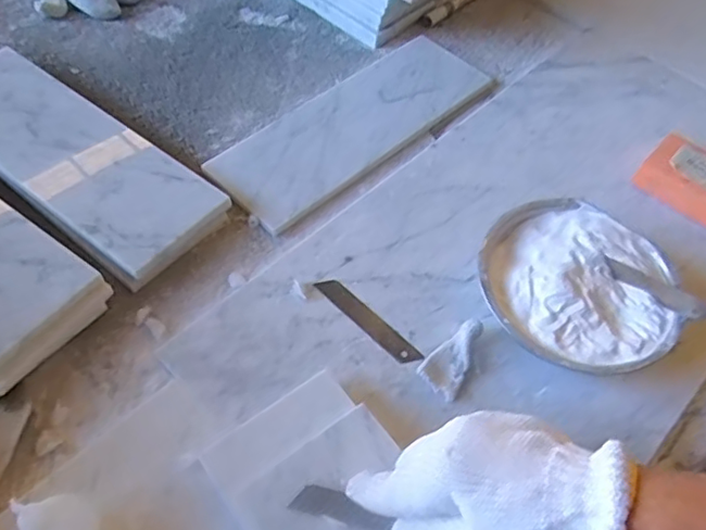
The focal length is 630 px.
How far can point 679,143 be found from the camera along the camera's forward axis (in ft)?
1.865

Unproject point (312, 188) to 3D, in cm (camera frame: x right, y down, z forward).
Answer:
(-3.6, -6.8, 55.5)

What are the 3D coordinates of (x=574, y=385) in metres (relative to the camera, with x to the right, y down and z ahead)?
(0.164, 0.089, 0.464)

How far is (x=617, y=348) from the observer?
1.407 ft

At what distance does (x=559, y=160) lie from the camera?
0.592 m

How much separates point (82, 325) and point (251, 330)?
0.400ft

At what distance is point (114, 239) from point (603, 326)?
14.49 inches

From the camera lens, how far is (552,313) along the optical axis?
44.1cm

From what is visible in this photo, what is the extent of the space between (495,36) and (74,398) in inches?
22.81

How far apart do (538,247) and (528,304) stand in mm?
58

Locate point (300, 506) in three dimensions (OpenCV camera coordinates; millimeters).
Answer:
(-31, 143, 369)

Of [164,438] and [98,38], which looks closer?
[164,438]

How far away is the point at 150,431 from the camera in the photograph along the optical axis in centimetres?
41.9

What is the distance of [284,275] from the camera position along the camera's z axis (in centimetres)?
49.6

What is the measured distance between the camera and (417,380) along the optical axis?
45.1 centimetres

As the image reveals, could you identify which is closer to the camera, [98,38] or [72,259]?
[72,259]

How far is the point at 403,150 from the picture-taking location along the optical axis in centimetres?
60.2

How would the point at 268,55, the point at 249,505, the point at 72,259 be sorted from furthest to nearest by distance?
the point at 268,55 > the point at 72,259 > the point at 249,505

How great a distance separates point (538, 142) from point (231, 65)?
324 millimetres

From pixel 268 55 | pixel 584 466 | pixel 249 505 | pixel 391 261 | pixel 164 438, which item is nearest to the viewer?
pixel 584 466

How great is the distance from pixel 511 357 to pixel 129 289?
0.299 m

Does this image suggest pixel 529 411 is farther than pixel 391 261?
No

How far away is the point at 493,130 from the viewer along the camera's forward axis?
2.003 ft
